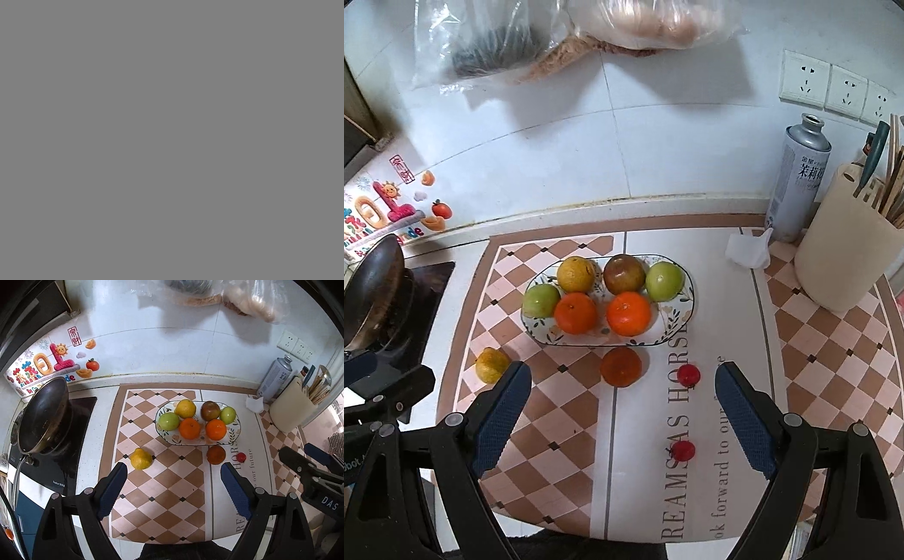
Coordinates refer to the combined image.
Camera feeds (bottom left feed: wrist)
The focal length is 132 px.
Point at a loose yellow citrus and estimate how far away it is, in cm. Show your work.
Pixel: (141, 459)
Edges: (132, 452), (149, 467)
Apparent size = √((149 − 132)² + (467 − 452)²) = 23 px
True size ≈ 5.7 cm
Distance from the camera = focal length × true size / apparent size = 132 × 5.7 / 23 = 32.7 cm
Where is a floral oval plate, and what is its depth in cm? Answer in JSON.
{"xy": [233, 434], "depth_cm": 39.9}
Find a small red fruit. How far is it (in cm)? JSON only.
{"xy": [241, 457], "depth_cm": 35.8}
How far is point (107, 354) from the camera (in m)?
0.38
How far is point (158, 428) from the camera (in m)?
0.39
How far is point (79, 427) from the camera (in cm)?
40.7
